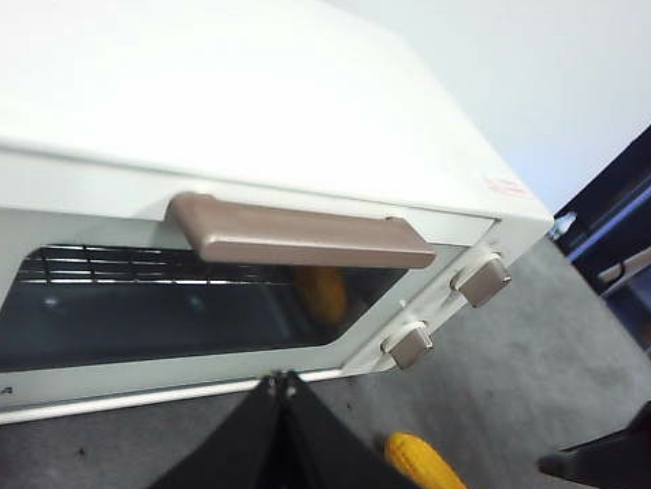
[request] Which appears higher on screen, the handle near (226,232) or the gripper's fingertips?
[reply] The handle near (226,232) is higher in the 2D image.
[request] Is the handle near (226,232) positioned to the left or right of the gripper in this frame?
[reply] Left, as far as I can tell.
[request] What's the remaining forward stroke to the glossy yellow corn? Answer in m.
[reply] Around 0.275 m to go.
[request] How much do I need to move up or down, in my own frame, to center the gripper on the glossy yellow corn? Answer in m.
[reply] Go 0.218 m down.
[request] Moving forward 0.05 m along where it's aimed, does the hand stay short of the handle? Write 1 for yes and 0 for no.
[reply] 1
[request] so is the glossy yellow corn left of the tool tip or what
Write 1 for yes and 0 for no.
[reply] 0
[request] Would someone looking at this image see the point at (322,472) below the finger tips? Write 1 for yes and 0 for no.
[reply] 1.
